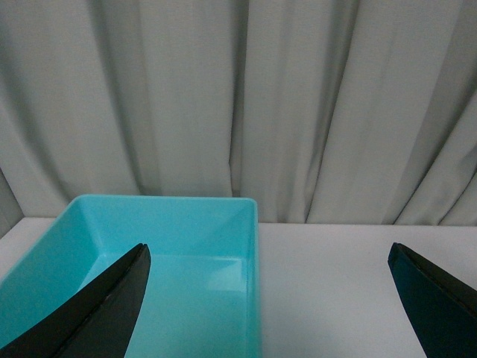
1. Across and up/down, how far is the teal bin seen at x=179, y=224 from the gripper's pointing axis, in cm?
Left: 9.0cm; down: 18.5cm
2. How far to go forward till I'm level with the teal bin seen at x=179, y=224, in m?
About 0.251m
